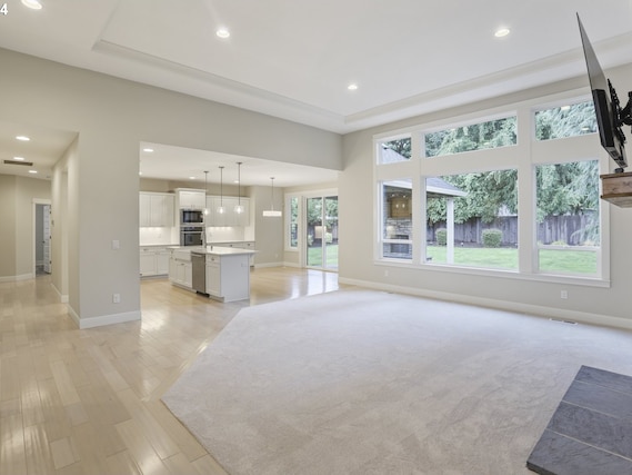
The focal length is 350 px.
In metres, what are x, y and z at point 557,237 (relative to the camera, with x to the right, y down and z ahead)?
(3.54, 0.00, 5.20)

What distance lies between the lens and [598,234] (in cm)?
484

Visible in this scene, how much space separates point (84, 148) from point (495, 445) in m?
5.27

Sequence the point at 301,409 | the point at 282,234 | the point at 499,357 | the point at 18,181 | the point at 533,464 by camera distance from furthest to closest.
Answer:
the point at 282,234 → the point at 18,181 → the point at 499,357 → the point at 301,409 → the point at 533,464

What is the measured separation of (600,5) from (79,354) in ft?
20.5

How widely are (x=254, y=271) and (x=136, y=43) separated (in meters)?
7.00

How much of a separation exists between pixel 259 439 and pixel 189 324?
2993 mm

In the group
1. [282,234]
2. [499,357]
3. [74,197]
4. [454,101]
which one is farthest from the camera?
[282,234]

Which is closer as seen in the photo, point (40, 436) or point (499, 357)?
point (40, 436)

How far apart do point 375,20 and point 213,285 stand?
484cm

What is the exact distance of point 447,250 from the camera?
21.3 feet

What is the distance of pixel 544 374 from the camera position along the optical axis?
3.14 meters

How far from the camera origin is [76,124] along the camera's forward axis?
4.40 metres

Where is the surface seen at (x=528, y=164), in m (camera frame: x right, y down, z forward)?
(3.20, -1.11, 5.34)

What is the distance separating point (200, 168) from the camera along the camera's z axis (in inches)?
299

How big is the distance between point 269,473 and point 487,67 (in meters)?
5.31

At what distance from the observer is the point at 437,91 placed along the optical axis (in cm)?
567

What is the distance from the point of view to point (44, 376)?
3075 millimetres

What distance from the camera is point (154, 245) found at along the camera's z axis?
30.1 ft

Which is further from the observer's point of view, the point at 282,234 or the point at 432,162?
the point at 282,234

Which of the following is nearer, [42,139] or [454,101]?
[42,139]

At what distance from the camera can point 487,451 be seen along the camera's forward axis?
6.77ft

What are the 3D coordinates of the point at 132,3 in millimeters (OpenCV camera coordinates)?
(-1733, -2205, 3302)
